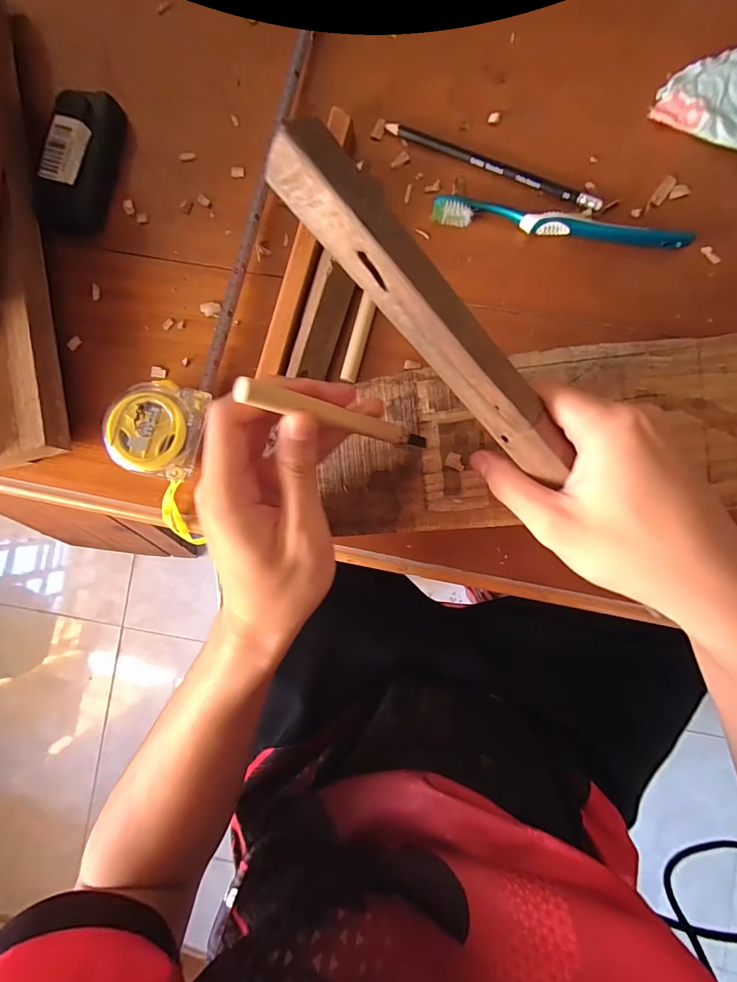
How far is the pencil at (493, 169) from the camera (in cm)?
31.8
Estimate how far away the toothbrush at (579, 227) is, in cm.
30.7
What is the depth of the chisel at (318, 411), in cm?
21.9
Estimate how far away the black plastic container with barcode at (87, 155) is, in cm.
32.7
